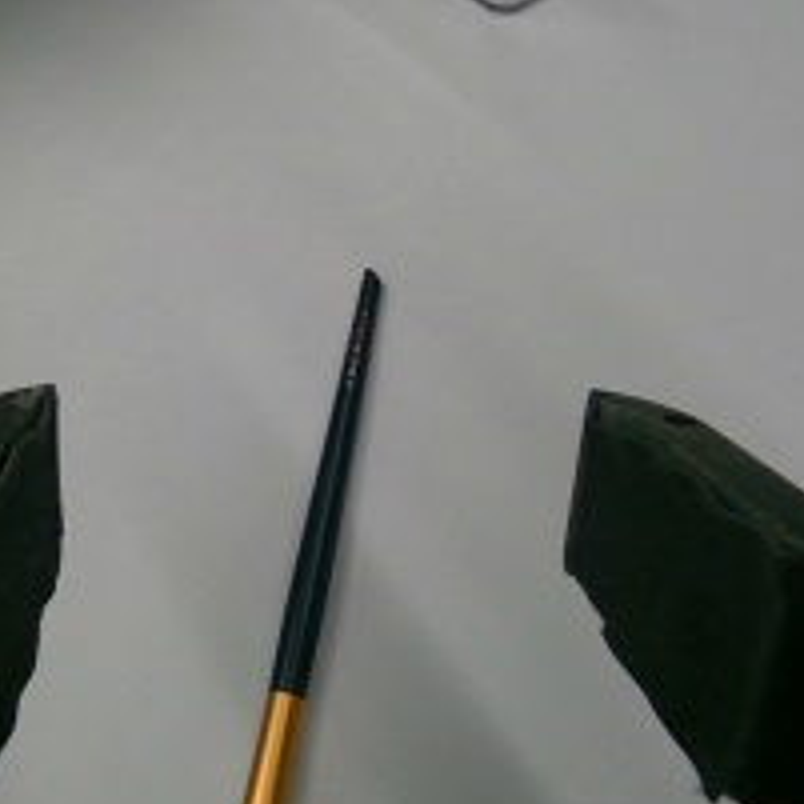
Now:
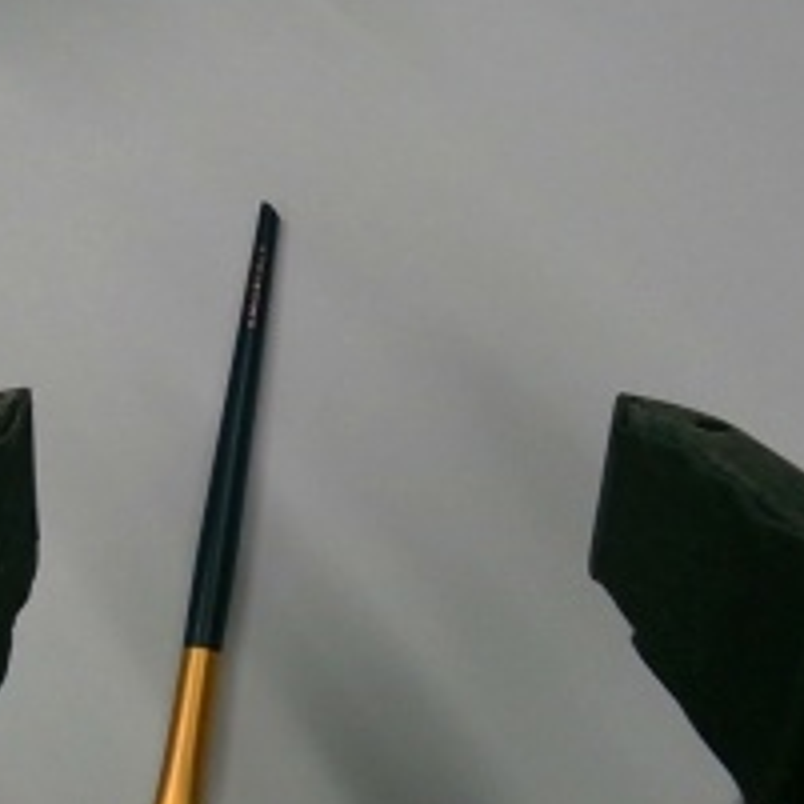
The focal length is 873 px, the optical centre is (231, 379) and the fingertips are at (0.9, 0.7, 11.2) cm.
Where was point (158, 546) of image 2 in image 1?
[251, 590]
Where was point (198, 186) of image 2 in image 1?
[306, 251]
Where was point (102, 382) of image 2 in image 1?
[208, 432]
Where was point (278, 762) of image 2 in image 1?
out of view
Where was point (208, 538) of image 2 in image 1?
[299, 585]
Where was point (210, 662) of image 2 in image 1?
[293, 707]
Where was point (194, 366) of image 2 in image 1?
[294, 421]
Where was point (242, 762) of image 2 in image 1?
out of view
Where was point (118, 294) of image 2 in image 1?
[226, 350]
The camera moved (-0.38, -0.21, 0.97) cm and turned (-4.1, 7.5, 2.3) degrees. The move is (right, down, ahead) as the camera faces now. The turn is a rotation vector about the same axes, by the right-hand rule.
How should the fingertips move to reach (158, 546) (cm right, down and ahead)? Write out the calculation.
Match in image 1: (251, 590)
Lens distortion: small
With the camera's turn undone = (251, 590) rotated by (4.1, -7.5, -2.3) degrees = (144, 527)
Parallax in y = 527 - 546 = -19 px
Pixels from centre = 527 - 379 = 148 px
Depth = (focal length * move down - pixels from centre * move ahead) / parallax = (873 * (-0.21) - 148 * 0.97) / (-19) = (-183.33 - 143.56) / (-19) = -326.89 / (-19) = 17.2 cm
Right of the camera = (x - centre x) * depth / focal length = (158 - 231) * 17.2 / 873 = -1.4 cm
Down from the camera = (y - centre y) * depth / focal length = (546 - 379) * 17.2 / 873 = 3.3 cm
Offset = (right, down, depth) - fingertips = (-1.4, 3.3, 17.2) - (0.9, 0.7, 11.2) = (-2.3, 2.6, 6.0) cm
Would closing now pinch that exact spot? no
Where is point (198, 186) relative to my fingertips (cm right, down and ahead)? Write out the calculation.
Match in image 1: (306, 251)
Lens distortion: small, but the point shifts too little to triangulate reliably
Depth by eye ~ 22.3 cm
Right of the camera = (x - centre x) * depth / focal length = (198 - 231) * 22.3 / 873 = -0.8 cm
Down from the camera = (y - centre y) * depth / focal length = (186 - 379) * 22.3 / 873 = -4.9 cm
Offset = (right, down, depth) - fingertips = (-0.8, -4.9, 22.3) - (0.9, 0.7, 11.2) = (-1.7, -5.6, 11.1) cm
Would closing now pinch that exact spot? no
